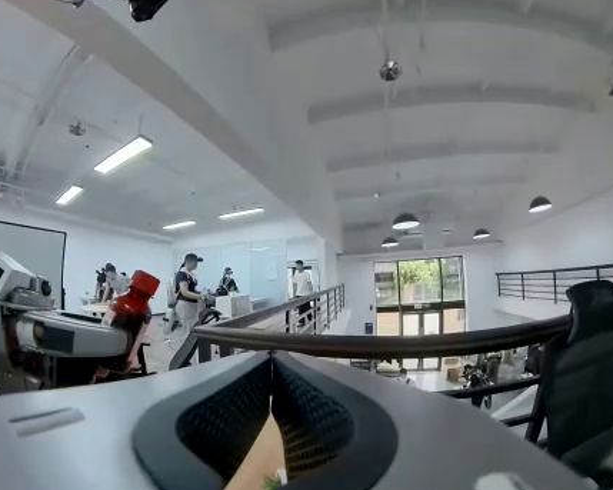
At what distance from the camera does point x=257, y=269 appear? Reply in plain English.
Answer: 17.7 ft from the camera.
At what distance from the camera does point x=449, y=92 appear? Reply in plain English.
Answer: 8.4 ft from the camera.
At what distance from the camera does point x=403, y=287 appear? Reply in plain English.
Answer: 21.1 ft from the camera.
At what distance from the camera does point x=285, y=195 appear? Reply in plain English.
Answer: 7.8 ft from the camera.
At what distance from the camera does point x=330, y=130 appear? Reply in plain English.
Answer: 11.0 ft from the camera.
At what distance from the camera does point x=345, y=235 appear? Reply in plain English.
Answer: 22.7 ft from the camera.
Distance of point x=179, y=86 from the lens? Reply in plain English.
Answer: About 2.6 ft.
